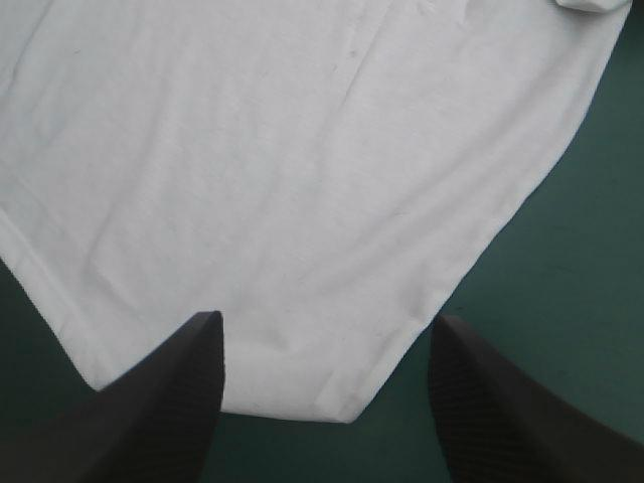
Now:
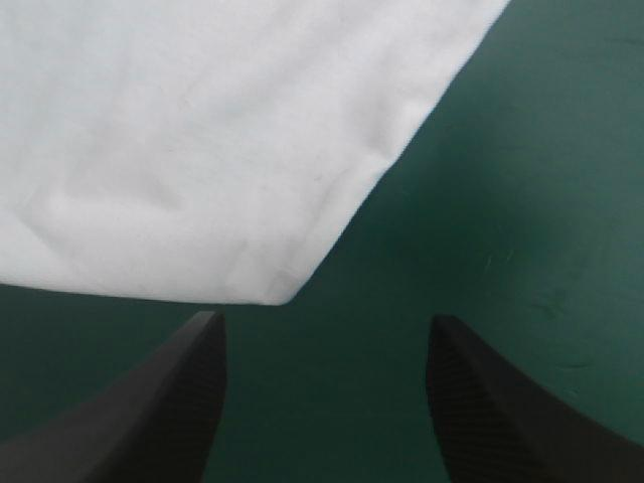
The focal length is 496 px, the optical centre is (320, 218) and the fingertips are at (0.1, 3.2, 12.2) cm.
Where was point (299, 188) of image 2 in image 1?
[367, 340]
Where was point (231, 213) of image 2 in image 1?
[323, 354]
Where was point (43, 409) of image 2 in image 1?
out of view
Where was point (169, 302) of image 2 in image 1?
[272, 419]
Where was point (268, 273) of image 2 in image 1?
[343, 395]
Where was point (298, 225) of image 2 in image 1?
[365, 363]
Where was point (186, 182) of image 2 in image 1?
[295, 332]
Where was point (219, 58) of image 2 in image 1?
[324, 259]
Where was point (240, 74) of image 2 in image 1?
[336, 269]
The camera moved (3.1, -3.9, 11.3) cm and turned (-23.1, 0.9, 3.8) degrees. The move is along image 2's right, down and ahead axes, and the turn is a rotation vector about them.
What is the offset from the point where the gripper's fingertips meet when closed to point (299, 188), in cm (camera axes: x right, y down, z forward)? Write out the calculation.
Match in image 1: (367, 340)
Lens distortion: small
Corrected for the turn = (367, 340) rotated by (23.1, -0.9, -3.8) degrees = (360, 134)
Parallax in x = 360 - 299 = 61 px
Pixels from centre = 360 - 320 = 40 px
Depth = (focal length * move right - pixels from centre * move ahead) / parallax = (496 * 3.1 - 40 * 11.3) / 61 = (1537.6 - 452) / 61 = 1085.6 / 61 = 17.8 cm
Right of the camera = (x - centre x) * depth / focal length = (299 - 320) * 17.8 / 496 = -0.8 cm
Down from the camera = (y - centre y) * depth / focal length = (188 - 218) * 17.8 / 496 = -1.1 cm
Offset = (right, down, depth) - fingertips = (-0.8, -1.1, 17.8) - (0.1, 3.2, 12.2) = (-0.9, -4.3, 5.6) cm
Would closing now pinch that exact spot? no
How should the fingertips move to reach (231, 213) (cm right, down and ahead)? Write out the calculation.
Match in image 1: (323, 354)
Lens distortion: small
Corrected for the turn = (323, 354) rotated by (23.1, -0.9, -3.8) degrees = (317, 150)
Parallax in x = 317 - 231 = 86 px
Pixels from centre = 317 - 320 = -3 px
Depth = (focal length * move right - pixels from centre * move ahead) / parallax = (496 * 3.1 - (-3) * 11.3) / 86 = (1537.6 - (-33.9)) / 86 = 1571.5 / 86 = 18.3 cm
Right of the camera = (x - centre x) * depth / focal length = (231 - 320) * 18.3 / 496 = -3.3 cm
Down from the camera = (y - centre y) * depth / focal length = (213 - 218) * 18.3 / 496 = -0.2 cm
Offset = (right, down, depth) - fingertips = (-3.3, -0.2, 18.3) - (0.1, 3.2, 12.2) = (-3.4, -3.4, 6.1) cm
Would closing now pinch that exact spot? no
